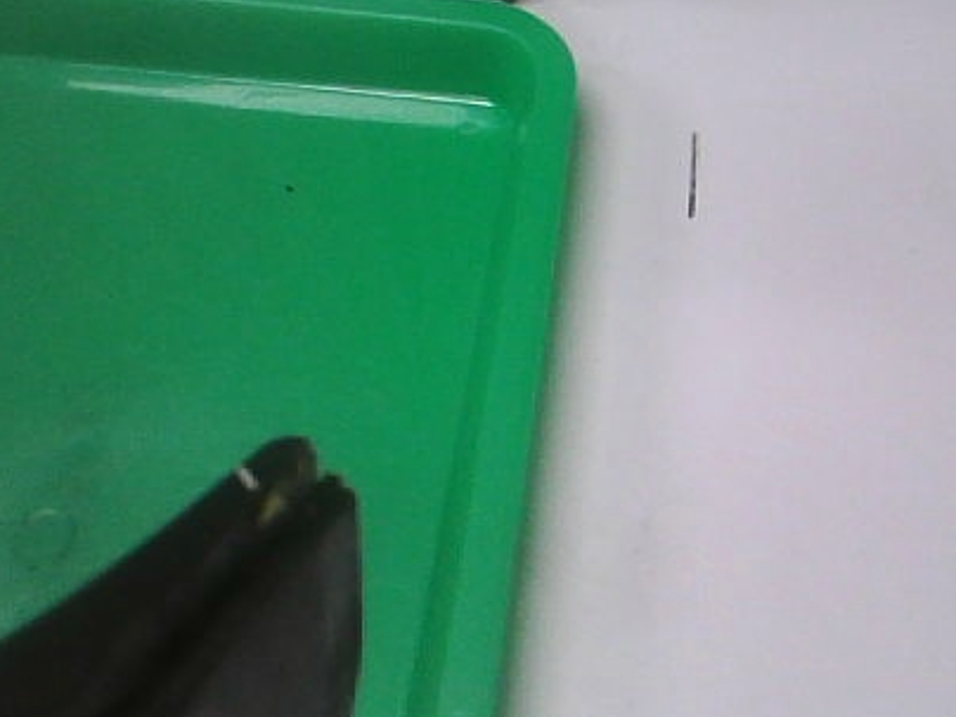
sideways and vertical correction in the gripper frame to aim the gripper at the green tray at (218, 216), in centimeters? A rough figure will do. left: 15; down: 7
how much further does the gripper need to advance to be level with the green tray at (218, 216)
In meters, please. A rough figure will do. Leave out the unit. 0.26
